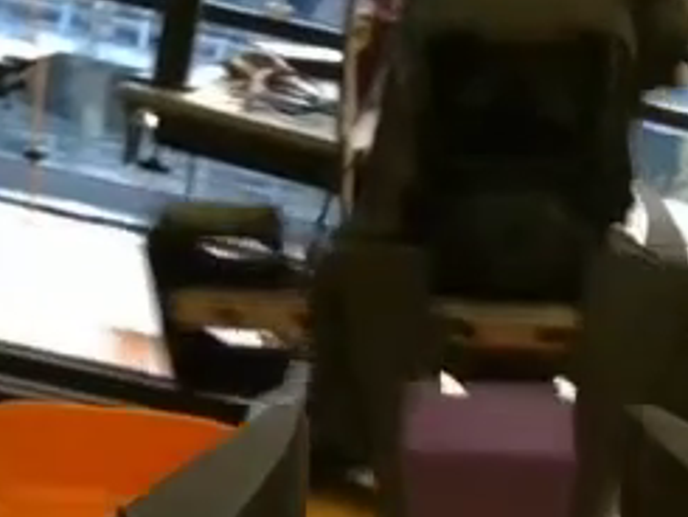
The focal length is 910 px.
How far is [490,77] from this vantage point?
0.213 meters

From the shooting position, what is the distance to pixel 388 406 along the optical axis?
0.207 m

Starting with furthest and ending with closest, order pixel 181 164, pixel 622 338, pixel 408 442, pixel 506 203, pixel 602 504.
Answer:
pixel 181 164, pixel 506 203, pixel 622 338, pixel 602 504, pixel 408 442

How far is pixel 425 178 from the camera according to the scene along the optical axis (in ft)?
0.762

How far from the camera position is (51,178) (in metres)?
3.417

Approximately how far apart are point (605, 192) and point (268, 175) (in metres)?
0.869

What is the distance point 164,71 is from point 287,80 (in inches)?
6.96

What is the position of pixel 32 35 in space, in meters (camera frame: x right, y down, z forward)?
(-1.132, -0.811, 3.378)

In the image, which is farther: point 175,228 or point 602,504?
point 175,228

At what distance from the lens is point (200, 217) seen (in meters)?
0.234

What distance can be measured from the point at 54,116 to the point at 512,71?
11.310 feet

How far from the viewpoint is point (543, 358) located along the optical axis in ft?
0.755

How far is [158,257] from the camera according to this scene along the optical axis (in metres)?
0.232

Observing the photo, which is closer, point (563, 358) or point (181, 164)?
point (563, 358)

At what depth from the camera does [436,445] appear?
0.143 m

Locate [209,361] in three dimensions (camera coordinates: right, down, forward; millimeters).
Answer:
(-37, 29, 254)

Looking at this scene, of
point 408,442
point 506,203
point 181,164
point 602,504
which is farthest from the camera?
point 181,164

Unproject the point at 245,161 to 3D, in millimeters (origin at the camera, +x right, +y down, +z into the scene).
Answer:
(-114, -113, 1080)

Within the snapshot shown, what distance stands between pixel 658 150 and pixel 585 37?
338.2cm

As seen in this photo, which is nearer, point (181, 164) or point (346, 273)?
point (346, 273)

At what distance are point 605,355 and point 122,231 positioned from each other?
3.170 meters

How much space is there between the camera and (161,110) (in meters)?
1.095

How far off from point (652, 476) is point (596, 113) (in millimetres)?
140
